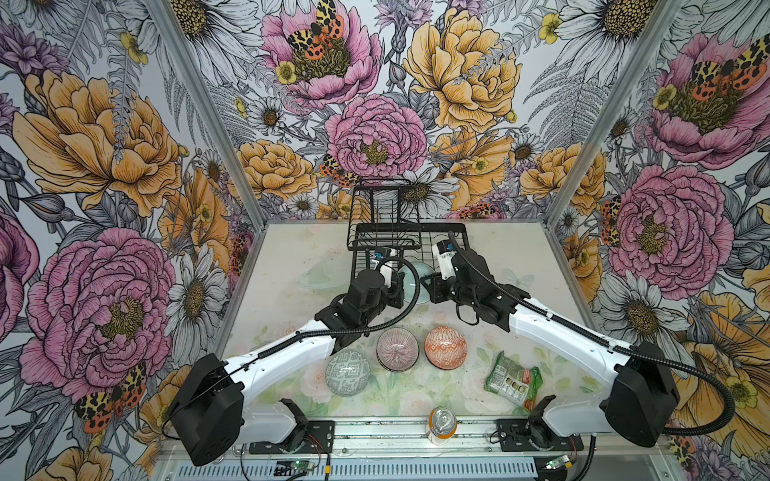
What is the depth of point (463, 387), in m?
0.84
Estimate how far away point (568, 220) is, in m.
1.17
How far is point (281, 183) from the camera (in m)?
1.14
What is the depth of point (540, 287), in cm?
103.8
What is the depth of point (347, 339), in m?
0.59
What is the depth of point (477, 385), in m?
0.84
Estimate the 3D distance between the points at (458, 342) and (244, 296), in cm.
70.5
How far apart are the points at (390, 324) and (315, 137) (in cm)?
71.4
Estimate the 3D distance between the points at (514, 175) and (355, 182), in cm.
58.8
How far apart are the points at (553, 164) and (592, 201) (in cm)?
18.3
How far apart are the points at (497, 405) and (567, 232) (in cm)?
72.4
